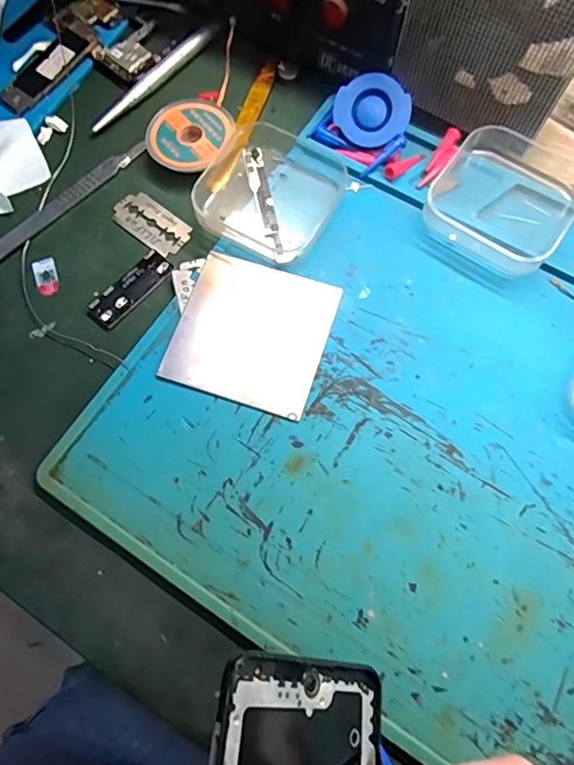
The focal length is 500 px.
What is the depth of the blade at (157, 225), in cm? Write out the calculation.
Edges: (118, 201), (183, 247)
Actual size across the line of sight ~ 4.0 cm
Apparent size = sqrt((183 - 118)**2 + (247 - 201)**2) = 80 px
Distance from the camera = focal length * actual size / apparent size = 500 * 4.0 / 80 = 25.0 cm
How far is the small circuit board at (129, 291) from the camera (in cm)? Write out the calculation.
Edges: (94, 322), (163, 257)
Actual size across the line of sight ~ 4.5 cm
Apparent size = sqrt((163 - 94)**2 + (322 - 257)**2) = 95 px
Distance from the camera = focal length * actual size / apparent size = 500 * 4.5 / 95 = 23.7 cm
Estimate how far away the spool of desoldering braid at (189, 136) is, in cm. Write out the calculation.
Edges: (145, 134), (232, 134)
Actual size across the line of sight ~ 4.6 cm
Apparent size = 232 - 145 = 87 px
Distance from the camera = focal length * actual size / apparent size = 500 * 4.6 / 87 = 26.4 cm
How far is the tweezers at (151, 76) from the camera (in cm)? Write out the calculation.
Edges: (92, 133), (217, 24)
Actual size across the line of sight ~ 9.1 cm
Apparent size = sqrt((217 - 92)**2 + (133 - 24)**2) = 166 px
Distance from the camera = focal length * actual size / apparent size = 500 * 9.1 / 166 = 27.4 cm
